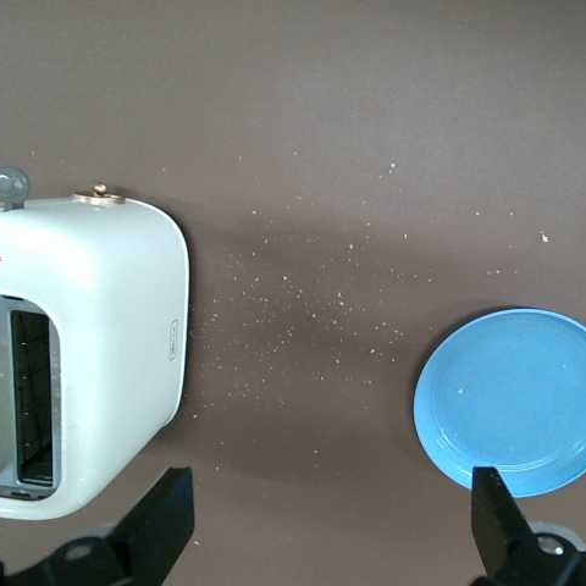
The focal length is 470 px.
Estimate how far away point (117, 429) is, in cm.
34.8
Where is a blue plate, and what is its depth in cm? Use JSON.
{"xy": [519, 396], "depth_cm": 46.7}
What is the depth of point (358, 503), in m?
0.51
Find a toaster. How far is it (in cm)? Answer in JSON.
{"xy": [79, 277], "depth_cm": 29.4}
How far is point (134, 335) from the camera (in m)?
0.35
